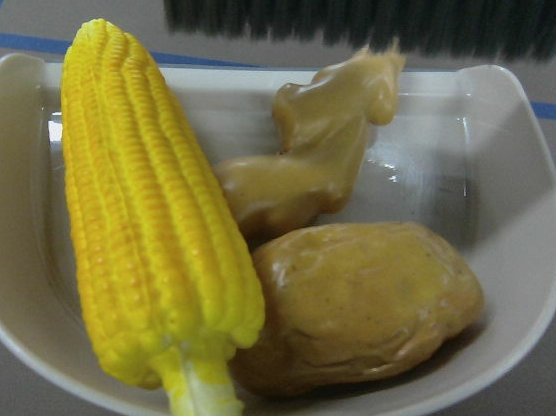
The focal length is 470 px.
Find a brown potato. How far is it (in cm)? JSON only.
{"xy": [365, 298], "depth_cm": 14.7}
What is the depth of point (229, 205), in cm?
18.0
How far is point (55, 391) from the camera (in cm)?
19.0
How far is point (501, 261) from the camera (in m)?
0.20
